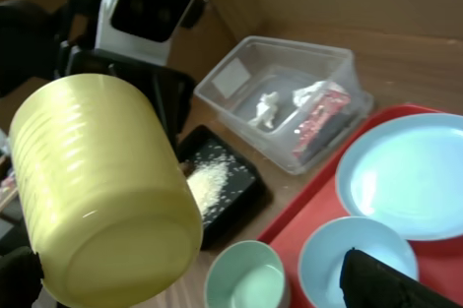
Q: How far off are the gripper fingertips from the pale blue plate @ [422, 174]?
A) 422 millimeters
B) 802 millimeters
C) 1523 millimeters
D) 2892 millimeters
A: A) 422 millimeters
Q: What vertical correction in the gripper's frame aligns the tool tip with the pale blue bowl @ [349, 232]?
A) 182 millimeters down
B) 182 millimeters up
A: A) 182 millimeters down
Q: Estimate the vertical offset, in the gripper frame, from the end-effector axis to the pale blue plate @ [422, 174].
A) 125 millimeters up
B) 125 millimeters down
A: B) 125 millimeters down
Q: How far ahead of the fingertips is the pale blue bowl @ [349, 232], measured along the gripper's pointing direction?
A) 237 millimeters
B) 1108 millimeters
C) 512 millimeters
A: A) 237 millimeters
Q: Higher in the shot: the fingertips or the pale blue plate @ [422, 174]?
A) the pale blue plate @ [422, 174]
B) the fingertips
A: A) the pale blue plate @ [422, 174]
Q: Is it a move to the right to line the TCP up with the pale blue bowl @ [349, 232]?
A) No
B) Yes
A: B) Yes
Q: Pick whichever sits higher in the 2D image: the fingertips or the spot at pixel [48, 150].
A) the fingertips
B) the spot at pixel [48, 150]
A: B) the spot at pixel [48, 150]
